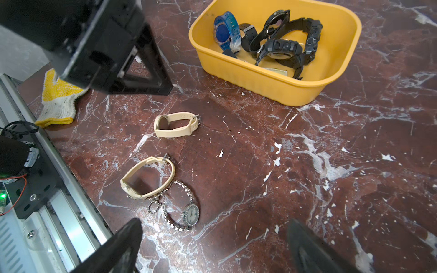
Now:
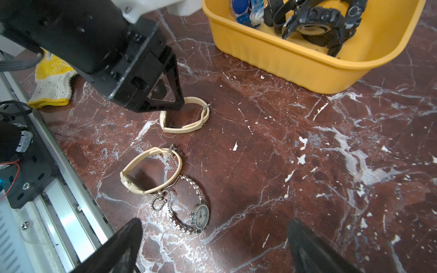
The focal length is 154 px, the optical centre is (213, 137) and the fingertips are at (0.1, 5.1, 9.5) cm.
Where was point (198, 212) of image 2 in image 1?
[189, 211]
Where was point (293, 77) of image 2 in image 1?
[267, 93]
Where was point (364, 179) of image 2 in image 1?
[328, 175]
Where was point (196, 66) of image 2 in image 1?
[187, 86]
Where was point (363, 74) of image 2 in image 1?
[320, 90]
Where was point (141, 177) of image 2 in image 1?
[139, 184]
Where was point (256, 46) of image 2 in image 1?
[235, 69]
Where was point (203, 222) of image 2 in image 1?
[194, 220]
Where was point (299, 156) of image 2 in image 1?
[274, 159]
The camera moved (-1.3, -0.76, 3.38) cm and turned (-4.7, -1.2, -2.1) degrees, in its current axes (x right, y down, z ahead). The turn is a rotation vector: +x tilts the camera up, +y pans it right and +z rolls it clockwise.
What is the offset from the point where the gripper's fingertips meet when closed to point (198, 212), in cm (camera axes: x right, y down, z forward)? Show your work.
In image 1: (189, 211)
Lens distortion: small
With the camera's turn undone = (189, 211) rotated by (4.7, 1.2, 2.1) degrees = (191, 195)
Parallax in y = 195 - 212 = -17 px
Pixels from centre = 195 - 137 = 58 px
Depth = (focal length * move down - pixels from centre * move ahead) / parallax = (154 * (-0.76) - 58 * 3.38) / (-17) = (-117.04 - 196.04) / (-17) = -313.08 / (-17) = 18.4 cm
Right of the camera ≈ -1.8 cm
Down from the camera ≈ 8.4 cm
Offset = (right, down, depth) - fingertips = (-1.8, 8.4, 18.4) - (0.1, 5.1, 9.5) = (-1.9, 3.3, 8.9) cm
Between the fingers? no
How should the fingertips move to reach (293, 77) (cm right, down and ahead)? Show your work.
In image 1: (267, 93)
Lens distortion: small
With the camera's turn undone = (267, 93) rotated by (4.7, 1.2, 2.1) degrees = (274, 81)
Parallax in x = 274 - 293 = -19 px
Pixels from centre = 274 - 213 = 61 px
Depth = (focal length * move right - pixels from centre * move ahead) / parallax = (154 * (-1.3) - 61 * 3.38) / (-19) = (-200.2 - 206.18) / (-19) = -406.38 / (-19) = 21.4 cm
Right of the camera ≈ 11.0 cm
Down from the camera ≈ -7.8 cm
Offset = (right, down, depth) - fingertips = (11.0, -7.8, 21.4) - (0.1, 5.1, 9.5) = (10.9, -12.9, 11.9) cm
Between the fingers? no
